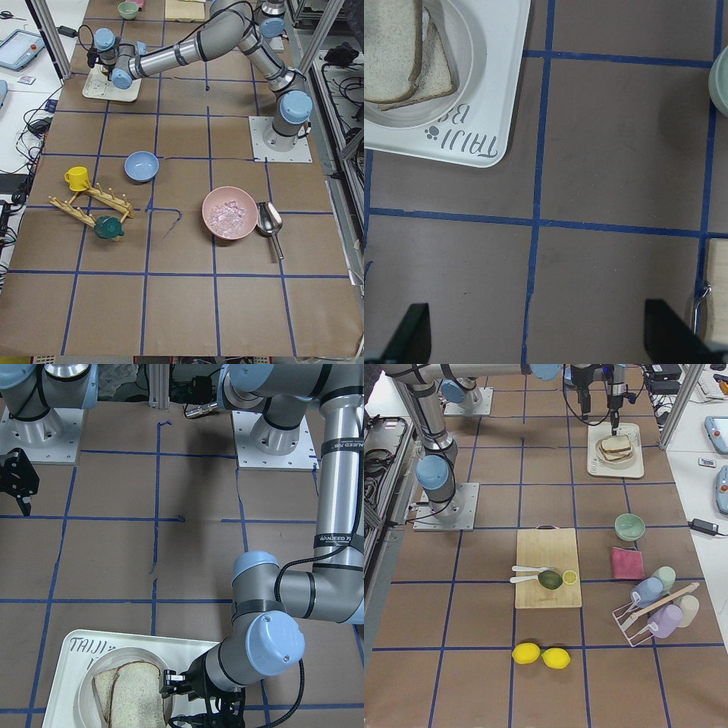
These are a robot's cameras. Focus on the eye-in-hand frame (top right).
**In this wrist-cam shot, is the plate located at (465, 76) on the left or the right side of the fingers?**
left

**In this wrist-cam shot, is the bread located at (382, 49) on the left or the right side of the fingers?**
left

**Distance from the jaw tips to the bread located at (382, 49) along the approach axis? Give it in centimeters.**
~31.9 centimeters

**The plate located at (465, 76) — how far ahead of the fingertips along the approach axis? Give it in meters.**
~0.358 meters

